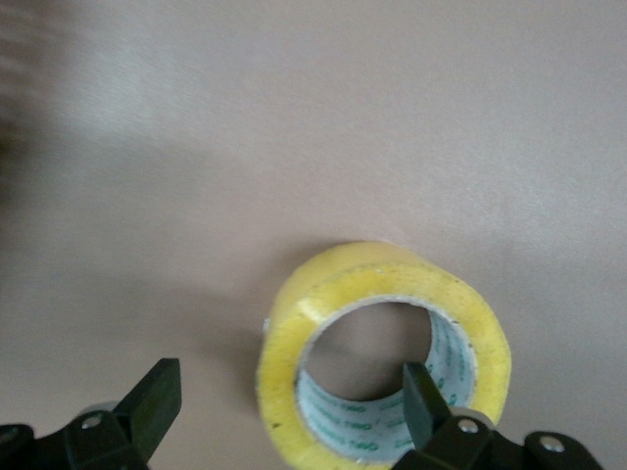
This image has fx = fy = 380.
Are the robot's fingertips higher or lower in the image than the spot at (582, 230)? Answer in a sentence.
The robot's fingertips are lower in the image.
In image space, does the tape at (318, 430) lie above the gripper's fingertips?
No.
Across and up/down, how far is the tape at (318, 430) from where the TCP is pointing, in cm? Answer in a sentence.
Centering the claw on the tape at (318, 430) means moving it 1.1 cm to the right and 2.3 cm down.
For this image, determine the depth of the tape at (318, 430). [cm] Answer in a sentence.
Along the camera's viewing axis, the tape at (318, 430) is 16.8 cm out.
